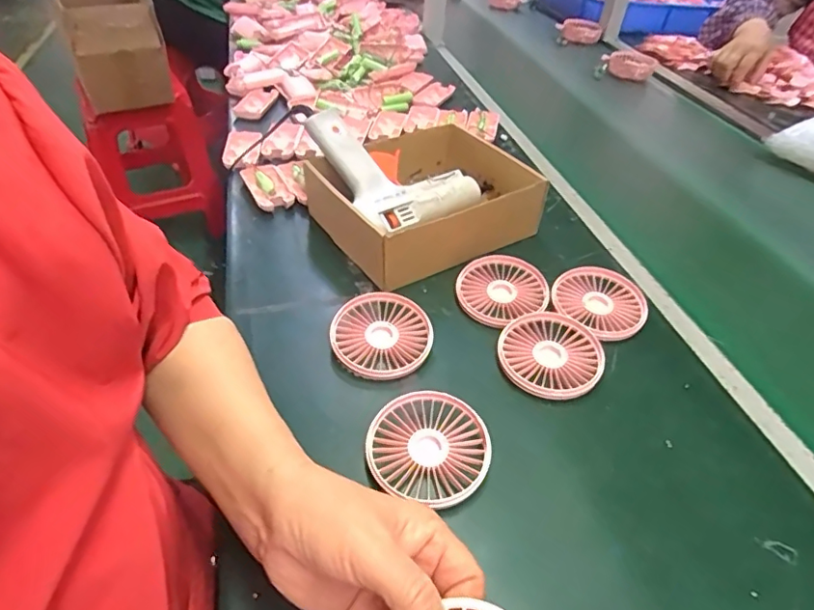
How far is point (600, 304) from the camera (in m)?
0.51
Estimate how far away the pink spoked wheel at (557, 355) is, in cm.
46.7
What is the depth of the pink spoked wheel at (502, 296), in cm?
52.7
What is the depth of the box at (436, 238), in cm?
61.6
